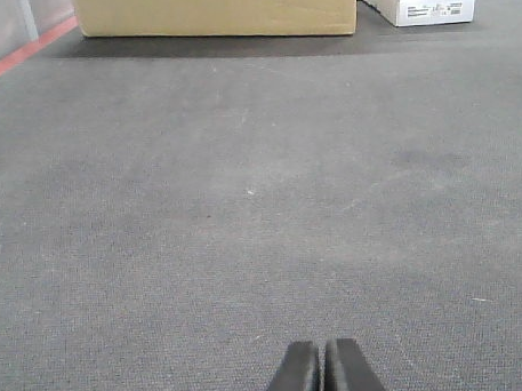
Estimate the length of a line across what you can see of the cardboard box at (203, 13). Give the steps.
True size ≈ 45.6 cm
Endpoints: (75, 13), (355, 13)
Apparent size = 355 − 75 = 280 px
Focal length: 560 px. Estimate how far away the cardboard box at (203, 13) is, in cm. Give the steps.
Depth = focal length × true size ÷ apparent size = 560 × 45.6 ÷ 280 = 91.2 cm
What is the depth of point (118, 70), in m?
0.800
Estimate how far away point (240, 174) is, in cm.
51.4
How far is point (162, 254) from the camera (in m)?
0.405
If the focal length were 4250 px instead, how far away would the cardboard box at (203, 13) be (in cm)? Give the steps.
Depth = focal length × true size ÷ apparent size = 4250 × 45.6 ÷ 280 = 692.1 cm
